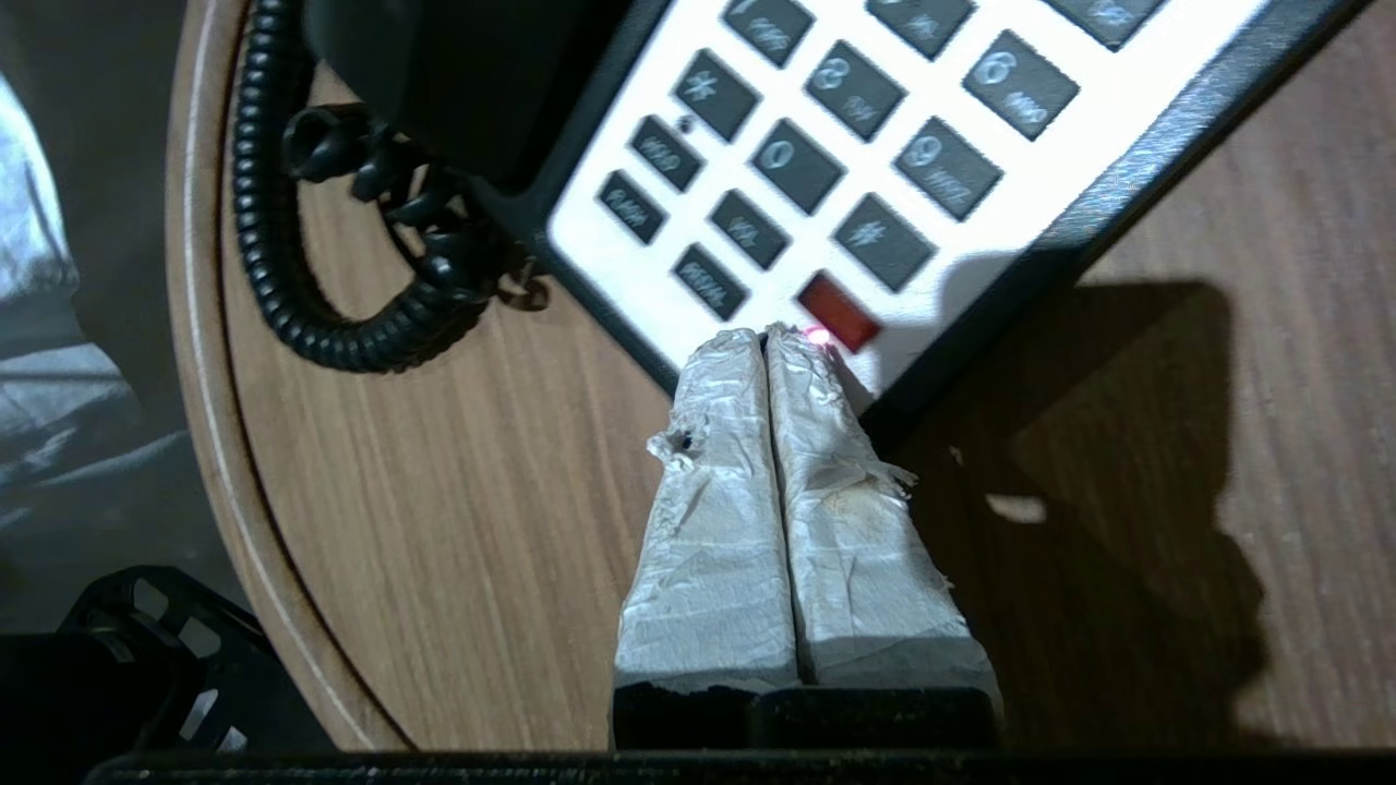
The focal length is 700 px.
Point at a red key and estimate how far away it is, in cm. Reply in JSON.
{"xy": [839, 311], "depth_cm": 12.7}
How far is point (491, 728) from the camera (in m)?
0.214
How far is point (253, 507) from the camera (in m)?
0.243
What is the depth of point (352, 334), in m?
0.198
